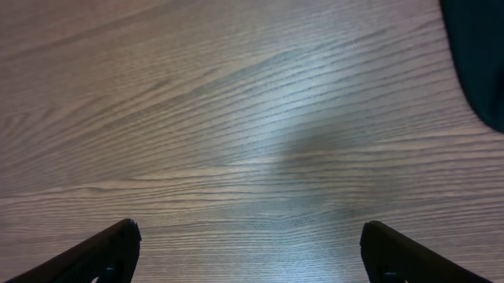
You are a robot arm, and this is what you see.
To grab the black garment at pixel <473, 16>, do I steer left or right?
right

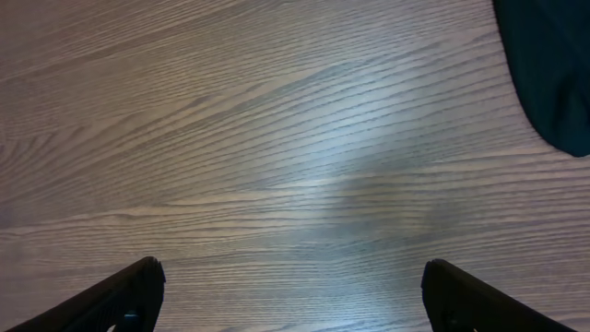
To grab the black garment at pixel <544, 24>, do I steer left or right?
right

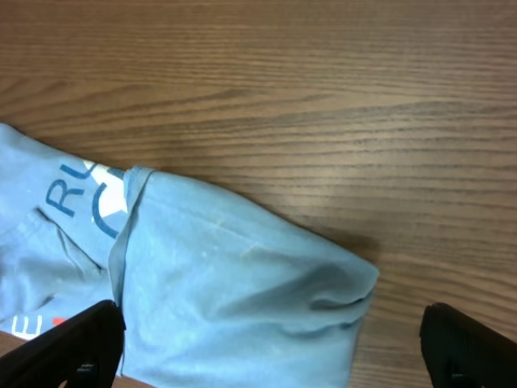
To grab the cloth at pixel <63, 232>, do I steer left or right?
left

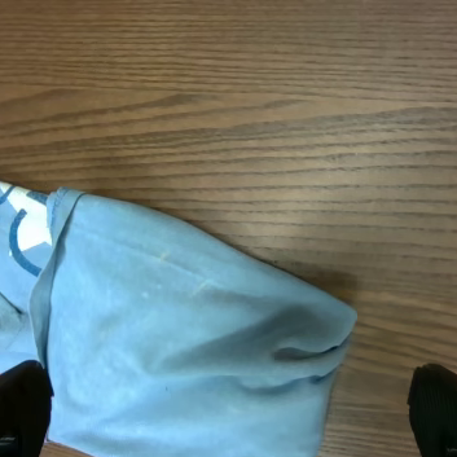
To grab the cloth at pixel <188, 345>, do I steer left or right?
left

